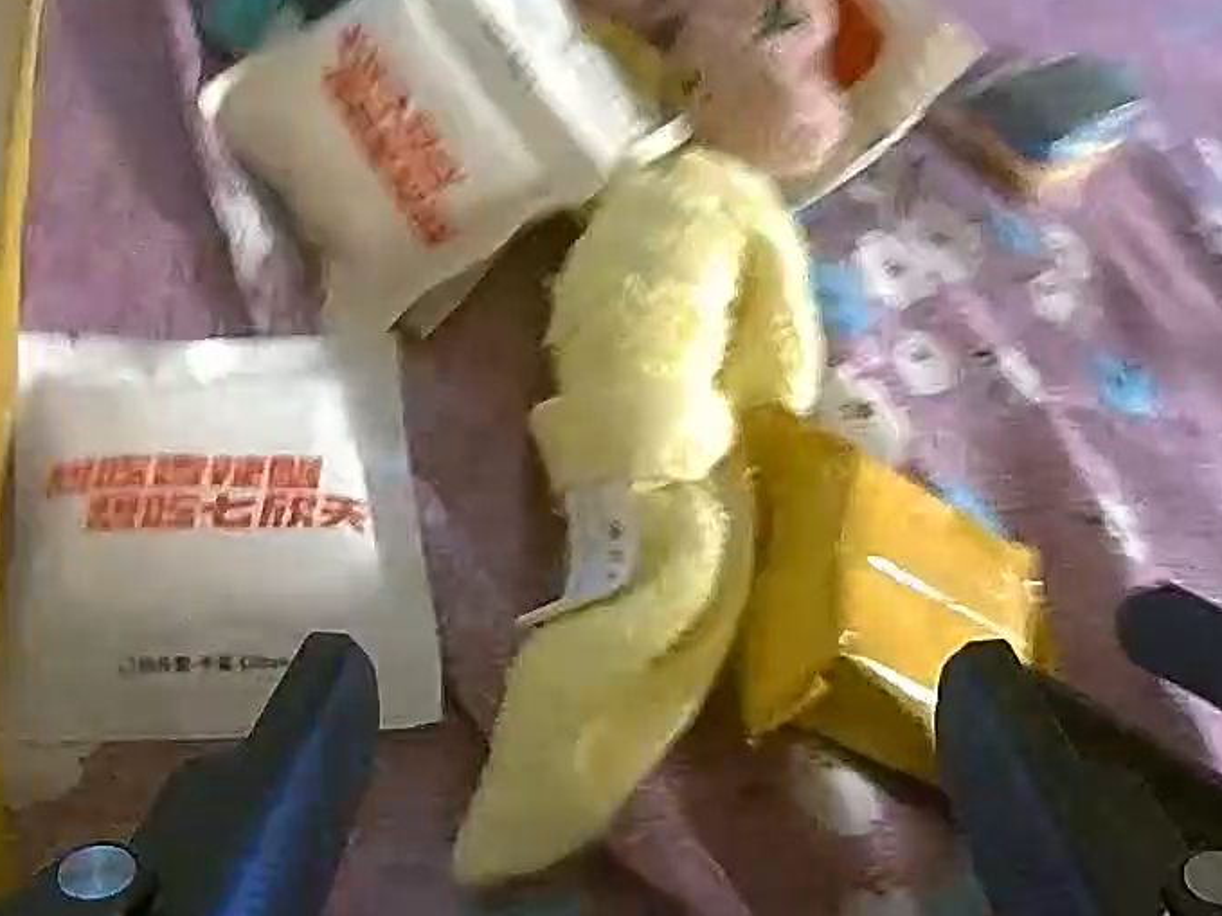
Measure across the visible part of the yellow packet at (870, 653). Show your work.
Actual size ≈ 4.9 cm
Edges: (848, 748), (911, 480)
Size in the image = √((911 - 848)² + (748 - 480)²) = 275 px
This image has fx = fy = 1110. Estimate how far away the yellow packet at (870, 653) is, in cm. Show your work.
Depth = focal length × actual size / size in the image = 1110 × 4.9 / 275 = 19.8 cm
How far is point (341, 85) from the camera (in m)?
0.225
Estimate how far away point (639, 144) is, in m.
0.228
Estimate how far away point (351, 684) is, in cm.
10.8
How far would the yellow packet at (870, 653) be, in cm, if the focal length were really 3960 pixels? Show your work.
Depth = focal length × actual size / size in the image = 3960 × 4.9 / 275 = 70.6 cm
